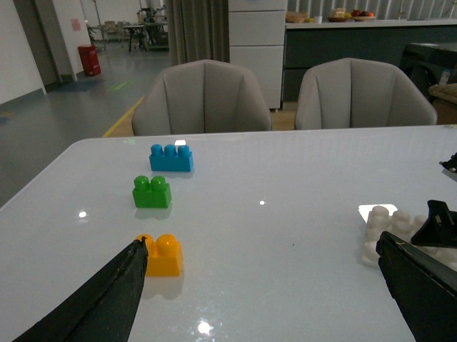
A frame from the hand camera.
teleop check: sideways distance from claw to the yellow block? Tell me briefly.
Roughly 10 centimetres to the left for the yellow block.
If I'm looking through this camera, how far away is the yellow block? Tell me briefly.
Roughly 38 centimetres from the viewpoint.
